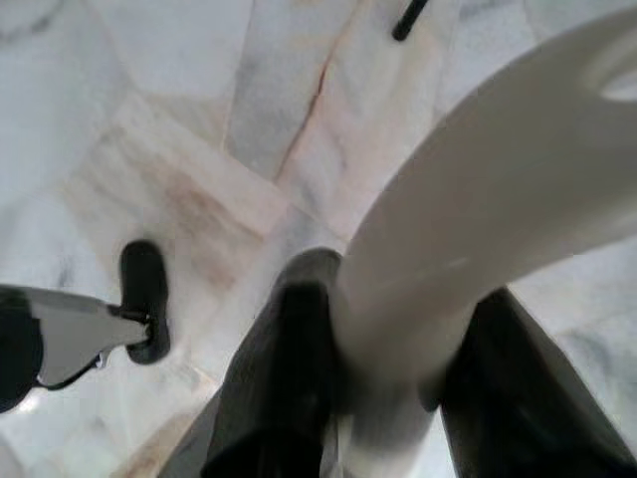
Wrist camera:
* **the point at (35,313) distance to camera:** 37 centimeters
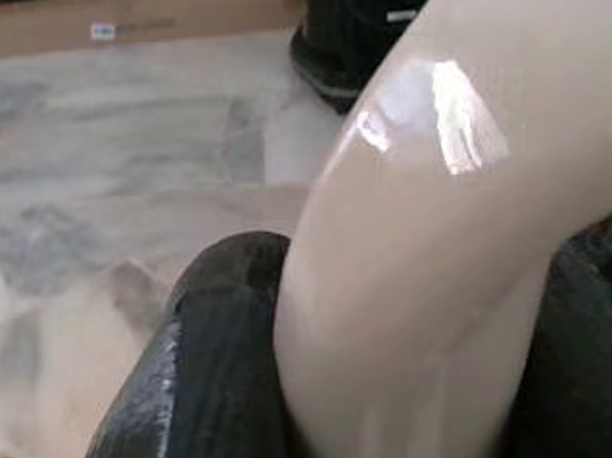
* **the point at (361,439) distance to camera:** 6 centimeters
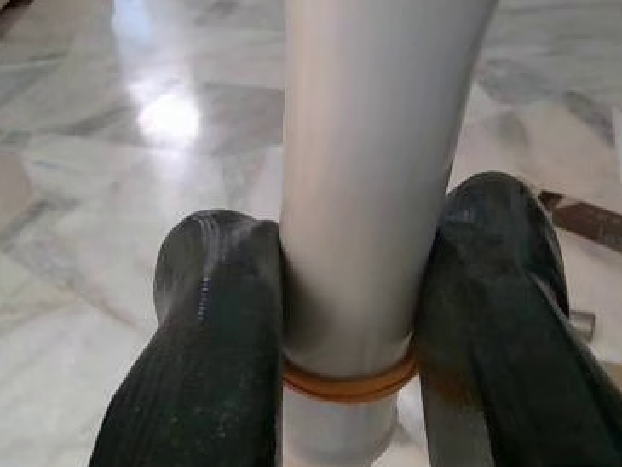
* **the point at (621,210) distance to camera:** 122 centimeters
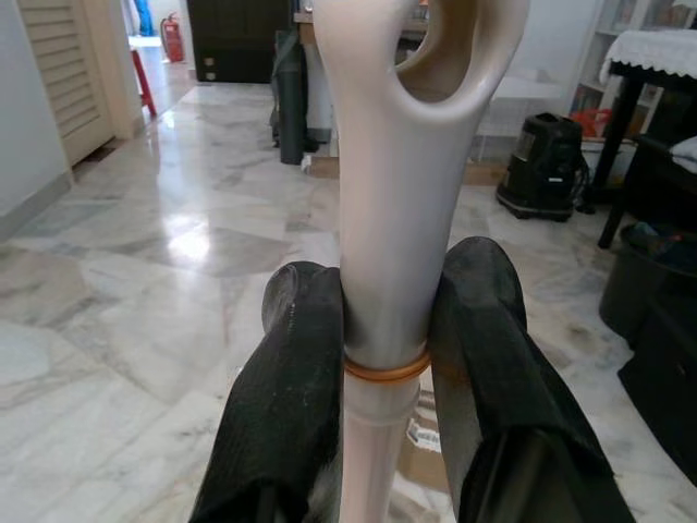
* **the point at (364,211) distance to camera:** 8 centimeters
